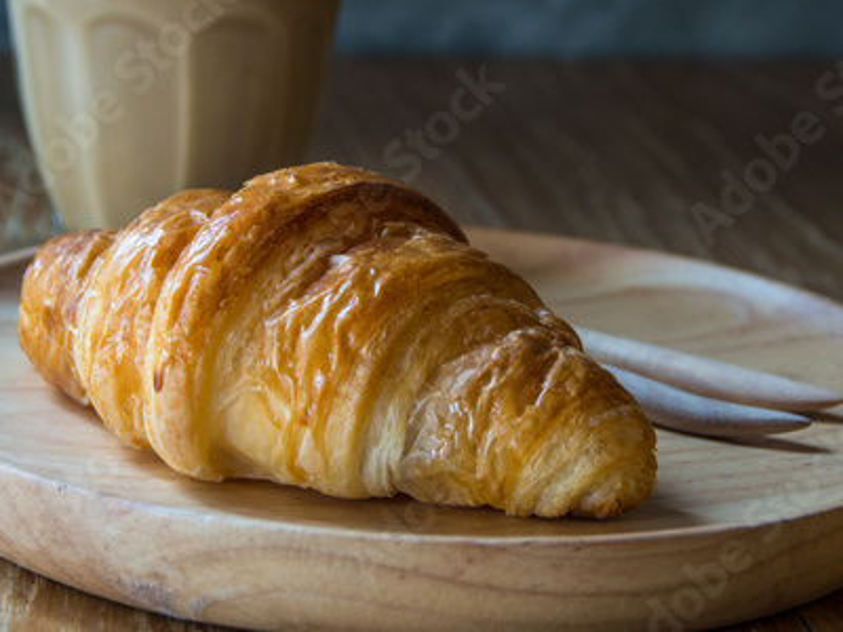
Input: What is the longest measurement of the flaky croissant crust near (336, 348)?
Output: about 0.130 m
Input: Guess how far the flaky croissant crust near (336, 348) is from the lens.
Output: about 0.445 m
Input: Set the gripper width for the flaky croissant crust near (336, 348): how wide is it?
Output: about 0.064 m
